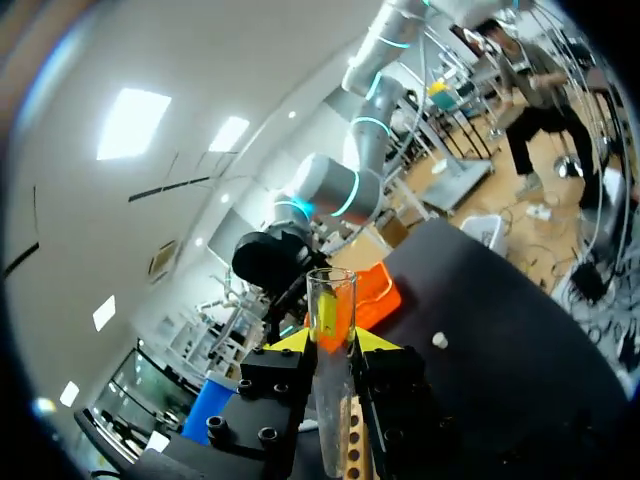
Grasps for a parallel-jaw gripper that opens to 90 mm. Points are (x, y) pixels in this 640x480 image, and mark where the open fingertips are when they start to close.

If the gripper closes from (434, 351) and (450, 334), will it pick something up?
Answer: Yes

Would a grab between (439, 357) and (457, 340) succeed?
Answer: No

